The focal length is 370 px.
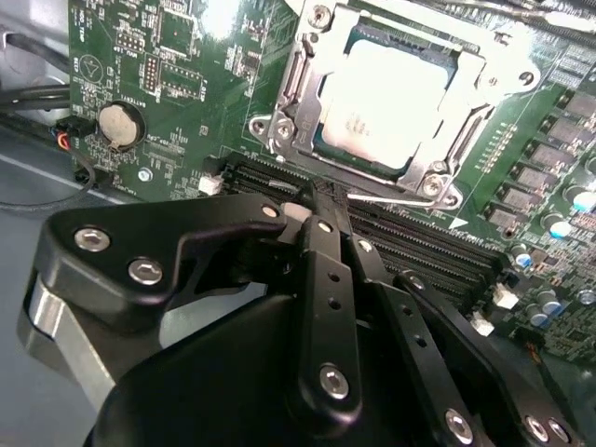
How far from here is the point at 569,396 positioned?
17.6 centimetres

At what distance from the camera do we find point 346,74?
0.473 ft

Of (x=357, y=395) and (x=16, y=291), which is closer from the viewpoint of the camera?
(x=357, y=395)

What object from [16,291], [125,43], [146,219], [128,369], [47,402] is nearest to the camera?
[128,369]

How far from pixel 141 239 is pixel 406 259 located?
141mm

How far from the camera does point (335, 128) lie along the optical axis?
6.10 inches

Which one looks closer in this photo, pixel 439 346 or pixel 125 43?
pixel 439 346

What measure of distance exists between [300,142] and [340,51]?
0.040 meters

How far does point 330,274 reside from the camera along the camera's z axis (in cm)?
9.3

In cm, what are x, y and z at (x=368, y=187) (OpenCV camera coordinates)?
(3.4, -1.6, 17.3)

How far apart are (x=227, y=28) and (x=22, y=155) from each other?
0.468ft

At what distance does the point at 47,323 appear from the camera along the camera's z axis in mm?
71

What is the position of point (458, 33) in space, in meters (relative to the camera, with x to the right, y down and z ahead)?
(0.060, -0.069, 0.134)

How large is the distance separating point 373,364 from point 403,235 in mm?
108

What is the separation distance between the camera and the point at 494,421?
0.080m

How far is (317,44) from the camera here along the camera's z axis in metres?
0.142

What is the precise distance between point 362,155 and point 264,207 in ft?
0.210

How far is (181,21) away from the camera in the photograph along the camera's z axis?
0.154 meters

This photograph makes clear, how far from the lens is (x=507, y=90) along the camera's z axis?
141 millimetres

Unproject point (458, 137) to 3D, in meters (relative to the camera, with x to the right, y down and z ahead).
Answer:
(0.066, -0.034, 0.149)

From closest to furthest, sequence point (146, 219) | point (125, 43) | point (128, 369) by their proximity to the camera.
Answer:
point (128, 369), point (146, 219), point (125, 43)

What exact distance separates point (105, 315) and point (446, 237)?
153 mm
